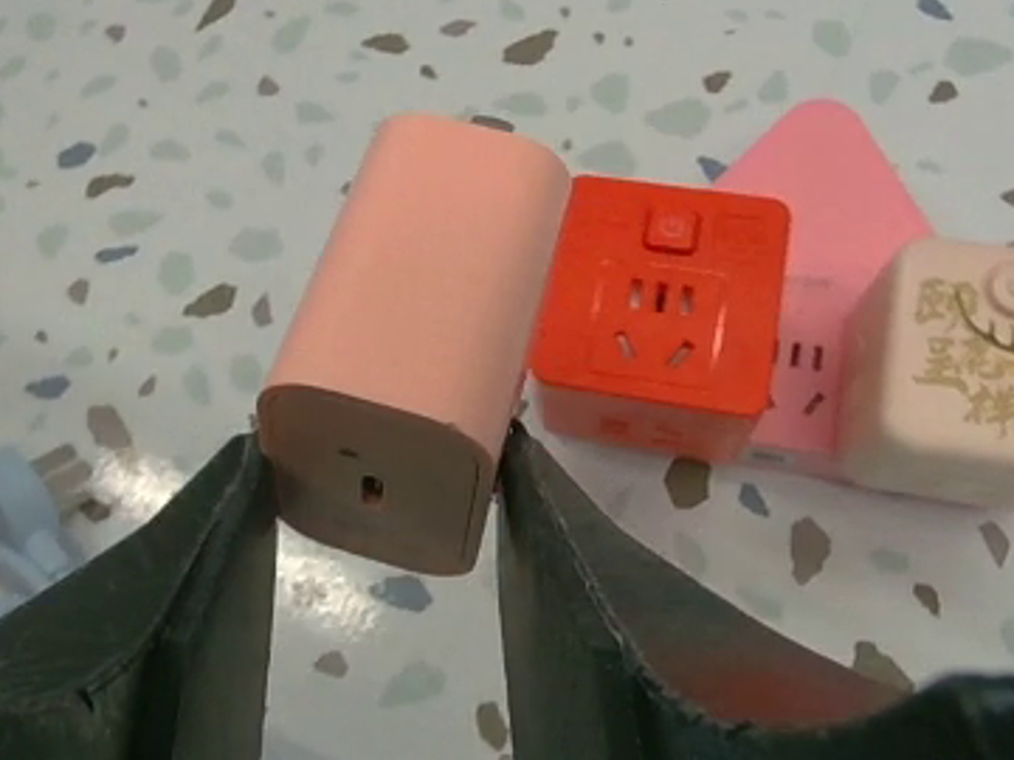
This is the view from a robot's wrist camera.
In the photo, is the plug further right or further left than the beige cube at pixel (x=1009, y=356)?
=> left
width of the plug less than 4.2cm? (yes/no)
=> Yes
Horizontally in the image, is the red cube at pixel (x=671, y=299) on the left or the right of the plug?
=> right
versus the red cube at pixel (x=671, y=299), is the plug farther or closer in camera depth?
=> closer
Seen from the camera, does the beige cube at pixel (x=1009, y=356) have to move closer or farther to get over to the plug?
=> closer
